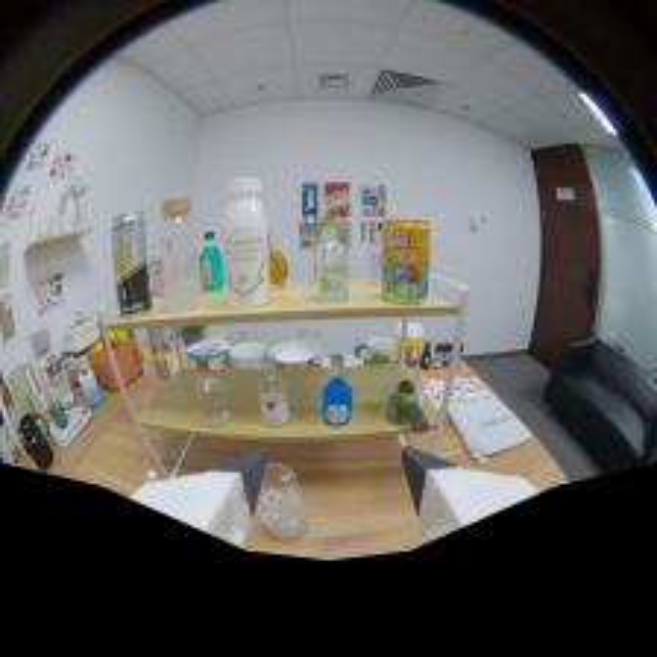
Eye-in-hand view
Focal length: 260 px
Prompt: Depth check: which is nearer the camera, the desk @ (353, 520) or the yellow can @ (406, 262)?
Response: the yellow can

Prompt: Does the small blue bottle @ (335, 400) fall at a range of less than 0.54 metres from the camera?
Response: yes

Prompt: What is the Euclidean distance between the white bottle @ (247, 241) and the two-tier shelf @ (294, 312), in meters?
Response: 0.09 metres

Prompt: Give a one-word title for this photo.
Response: Bottles

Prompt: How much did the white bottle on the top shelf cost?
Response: Can't tell from the photo.

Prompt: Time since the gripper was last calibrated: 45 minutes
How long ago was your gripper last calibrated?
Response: 45 minutes ago

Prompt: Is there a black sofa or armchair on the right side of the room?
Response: Yes, there is a black seat on the right.

